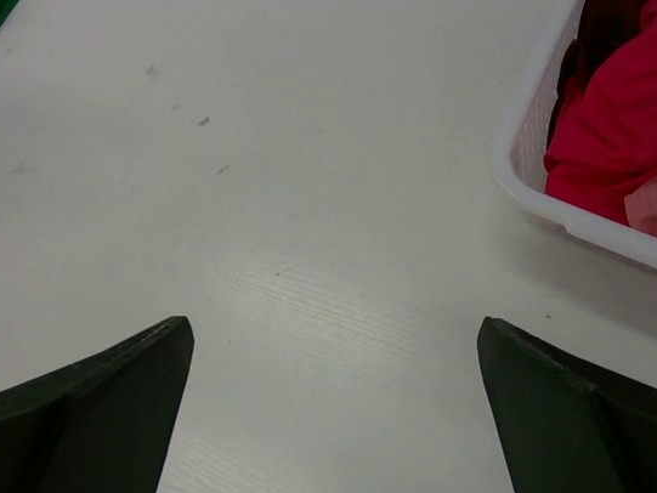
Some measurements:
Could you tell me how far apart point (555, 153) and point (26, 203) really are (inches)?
19.2
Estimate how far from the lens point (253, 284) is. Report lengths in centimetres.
40.7
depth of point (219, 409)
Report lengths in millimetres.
375
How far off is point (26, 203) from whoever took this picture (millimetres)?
479
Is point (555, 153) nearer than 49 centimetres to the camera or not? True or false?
True
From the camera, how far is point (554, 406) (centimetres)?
9.6
